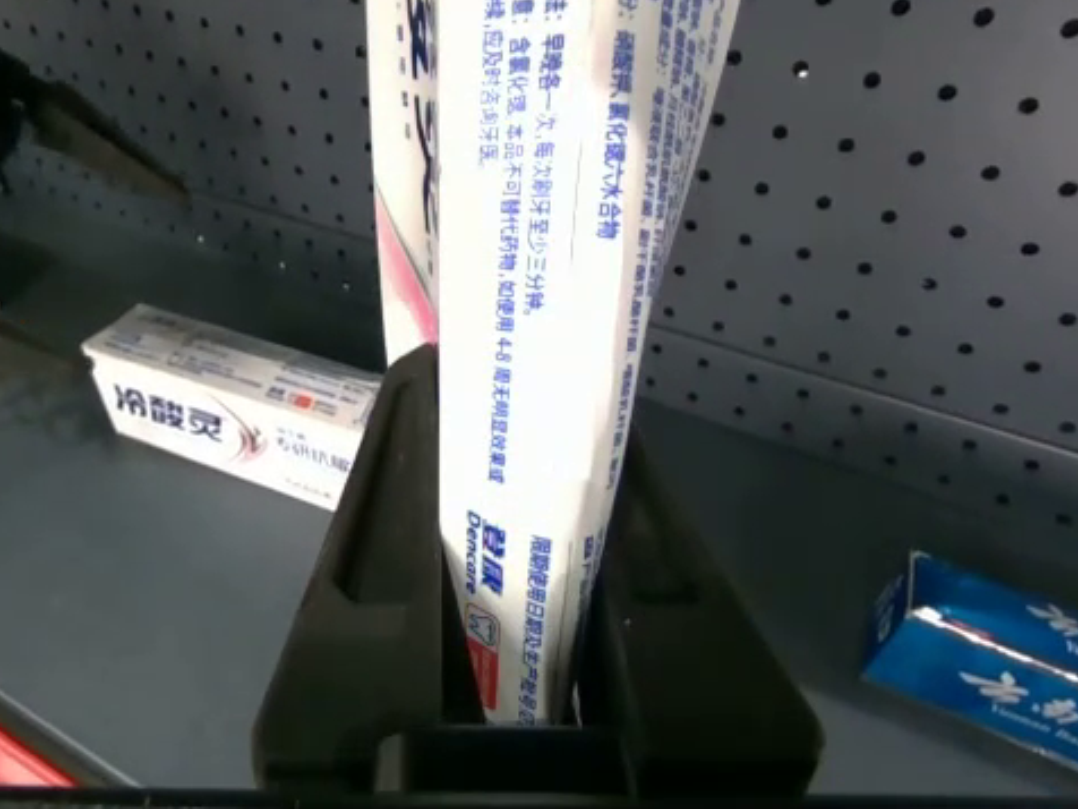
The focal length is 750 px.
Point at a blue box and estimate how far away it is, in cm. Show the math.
Location: (1033, 651)
Edges: (1007, 738), (1060, 605)
Size in the image = sqrt((1060 - 1007)^2 + (738 - 605)^2) = 143 px
Actual size ≈ 5.7 cm
Distance from the camera = focal length * actual size / size in the image = 750 * 5.7 / 143 = 29.9 cm
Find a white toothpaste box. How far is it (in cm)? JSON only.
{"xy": [232, 406], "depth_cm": 37.1}
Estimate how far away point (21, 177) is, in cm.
57.8
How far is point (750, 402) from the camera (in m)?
0.40
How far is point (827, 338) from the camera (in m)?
0.37
